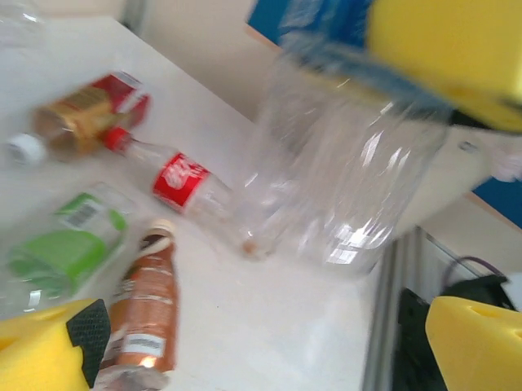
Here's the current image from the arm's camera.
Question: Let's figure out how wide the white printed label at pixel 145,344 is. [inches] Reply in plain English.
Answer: It's about 0.5 in across.

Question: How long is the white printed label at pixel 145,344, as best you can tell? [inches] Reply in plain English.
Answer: About 1.1 in.

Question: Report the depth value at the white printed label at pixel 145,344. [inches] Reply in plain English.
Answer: Estimated at 9.0 in.

